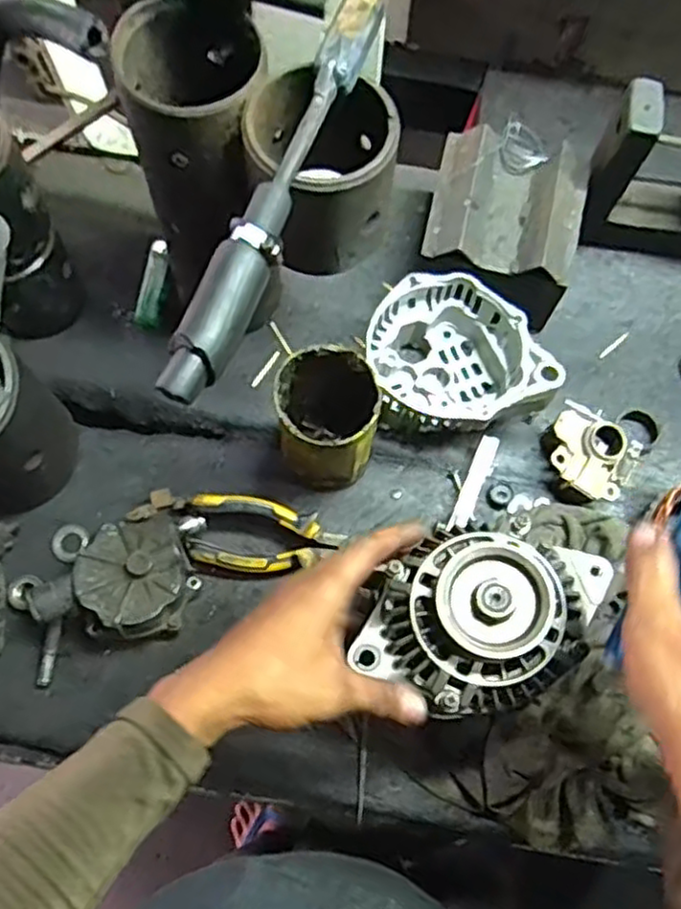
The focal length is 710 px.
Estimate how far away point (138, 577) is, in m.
0.512
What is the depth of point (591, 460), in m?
0.561
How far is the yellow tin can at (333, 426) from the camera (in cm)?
54.1
